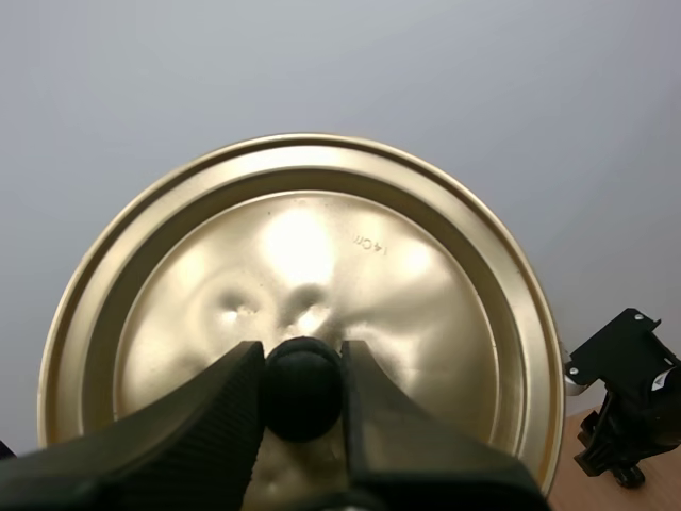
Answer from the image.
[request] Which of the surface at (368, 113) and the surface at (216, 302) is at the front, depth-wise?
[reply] surface at (216, 302)
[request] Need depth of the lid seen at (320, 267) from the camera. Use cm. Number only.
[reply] 15.1
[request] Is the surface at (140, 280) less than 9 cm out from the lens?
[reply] no
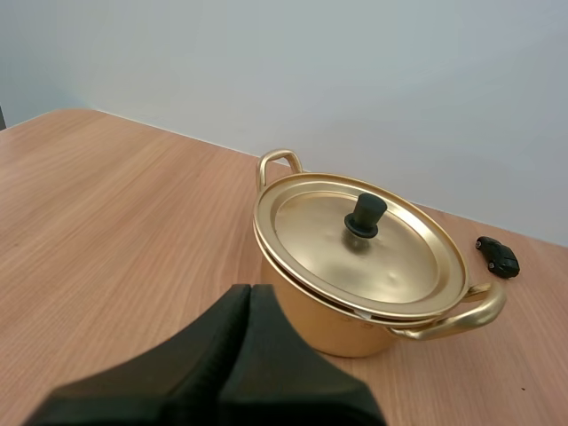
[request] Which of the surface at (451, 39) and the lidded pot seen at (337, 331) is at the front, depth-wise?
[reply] lidded pot seen at (337, 331)
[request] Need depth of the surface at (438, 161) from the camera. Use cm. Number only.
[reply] 45.9
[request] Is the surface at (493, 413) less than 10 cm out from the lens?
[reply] no
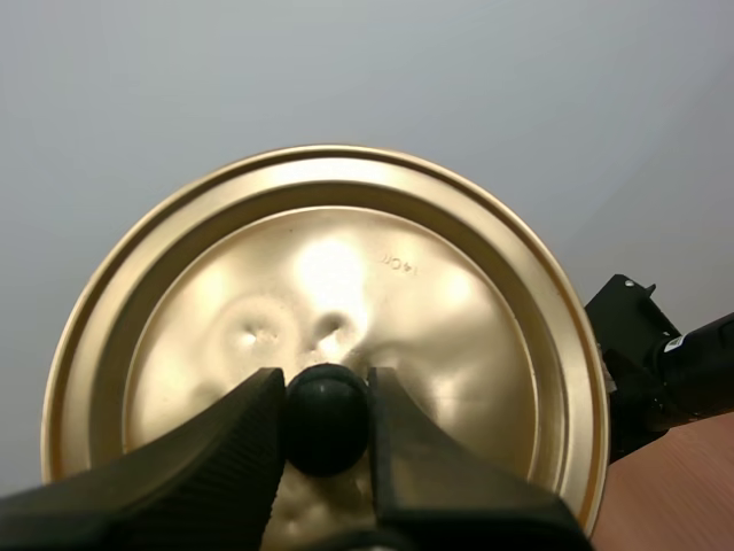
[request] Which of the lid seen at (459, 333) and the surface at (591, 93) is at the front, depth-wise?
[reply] lid seen at (459, 333)
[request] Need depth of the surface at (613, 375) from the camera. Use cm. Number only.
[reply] 34.8
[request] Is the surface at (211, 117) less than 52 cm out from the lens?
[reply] yes
